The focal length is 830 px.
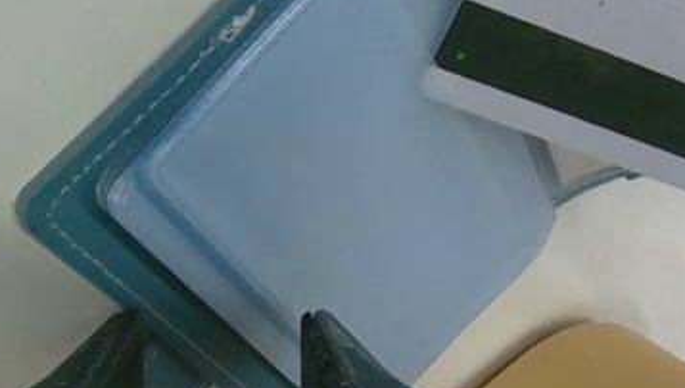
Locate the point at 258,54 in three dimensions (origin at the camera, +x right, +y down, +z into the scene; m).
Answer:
(-0.014, -0.022, 0.131)

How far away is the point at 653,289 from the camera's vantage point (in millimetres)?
264

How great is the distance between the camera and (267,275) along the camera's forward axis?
0.497 feet

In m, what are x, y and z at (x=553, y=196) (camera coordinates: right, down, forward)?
(0.048, 0.001, 0.203)

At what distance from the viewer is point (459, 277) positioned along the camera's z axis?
18.7cm

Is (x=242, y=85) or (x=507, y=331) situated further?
(x=507, y=331)

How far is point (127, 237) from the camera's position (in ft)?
0.44

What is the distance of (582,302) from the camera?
242mm

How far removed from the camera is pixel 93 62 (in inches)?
4.77

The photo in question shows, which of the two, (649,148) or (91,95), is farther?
(649,148)

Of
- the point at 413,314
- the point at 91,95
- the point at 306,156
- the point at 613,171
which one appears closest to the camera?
the point at 91,95

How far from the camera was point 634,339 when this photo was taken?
0.760 feet

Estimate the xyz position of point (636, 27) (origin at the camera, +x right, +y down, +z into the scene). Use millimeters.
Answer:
(49, -28, 151)

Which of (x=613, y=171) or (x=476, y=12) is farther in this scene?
(x=613, y=171)

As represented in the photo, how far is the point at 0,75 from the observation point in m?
0.11

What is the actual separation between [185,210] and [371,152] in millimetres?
39

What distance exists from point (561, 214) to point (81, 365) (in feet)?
0.46

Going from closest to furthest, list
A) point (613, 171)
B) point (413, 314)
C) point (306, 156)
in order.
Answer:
point (306, 156) → point (413, 314) → point (613, 171)

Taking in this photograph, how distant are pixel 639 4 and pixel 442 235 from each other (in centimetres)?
5.7

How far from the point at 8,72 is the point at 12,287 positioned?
3.6 cm

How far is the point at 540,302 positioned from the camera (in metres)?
0.23
